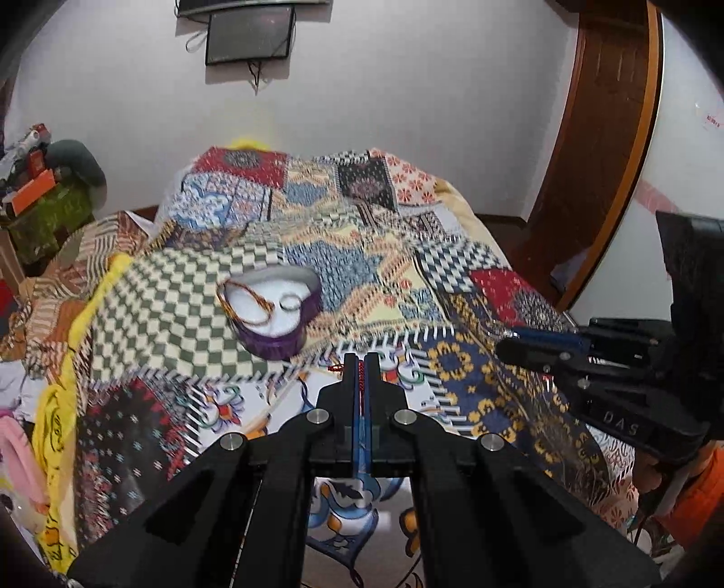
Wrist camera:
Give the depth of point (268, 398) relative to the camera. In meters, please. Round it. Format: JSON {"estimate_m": 0.20}
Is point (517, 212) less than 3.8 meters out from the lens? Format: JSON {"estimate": true}
